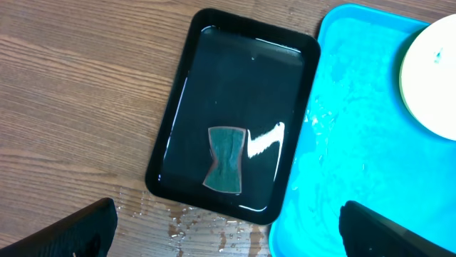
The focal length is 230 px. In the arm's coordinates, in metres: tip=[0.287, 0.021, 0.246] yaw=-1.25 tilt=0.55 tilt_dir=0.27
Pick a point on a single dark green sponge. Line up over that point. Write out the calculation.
Single dark green sponge: at (226, 158)
Spot straight below the gripper: (223, 169)
Error right in the image ≈ 0.004 m
Error up in the image ≈ 0.015 m
Image right, in the arm's axes = (cos(yaw), sin(yaw)) = (cos(-1.25), sin(-1.25)) = (0.315, -0.949)
Image up, in the arm's axes = (-sin(yaw), cos(yaw)) = (0.949, 0.315)
Move = error right × image right + error up × image up = 0.004 × (0.315, -0.949) + 0.015 × (0.949, 0.315) = (0.015, 0.001) m
New position = tip + move = (0.287, 0.021) + (0.015, 0.001) = (0.302, 0.022) m
Length of the move = √(0.015² + 0.001²) = 0.015 m
Already lined up (within 0.02 m)? 0.015 < 0.02, so yes
